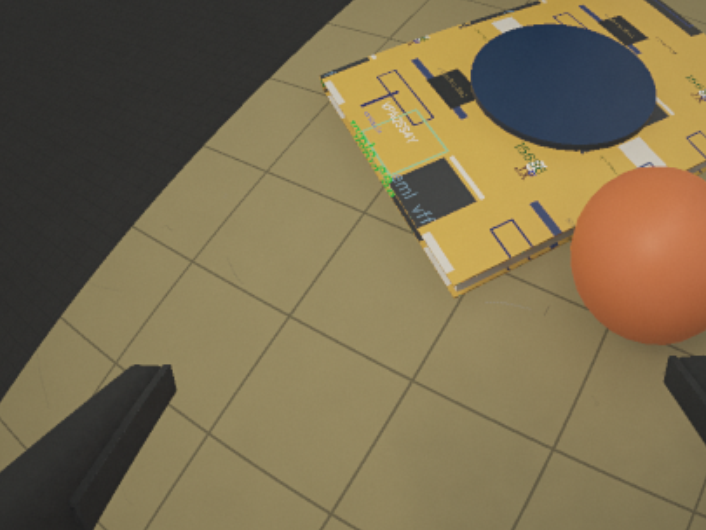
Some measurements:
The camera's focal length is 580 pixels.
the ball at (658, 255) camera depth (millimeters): 142
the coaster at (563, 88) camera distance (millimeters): 234
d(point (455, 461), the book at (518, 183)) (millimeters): 108
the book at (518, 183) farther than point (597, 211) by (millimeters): 55
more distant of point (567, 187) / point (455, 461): point (567, 187)
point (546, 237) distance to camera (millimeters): 201
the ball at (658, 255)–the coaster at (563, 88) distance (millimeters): 120
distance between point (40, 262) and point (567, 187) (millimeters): 1522
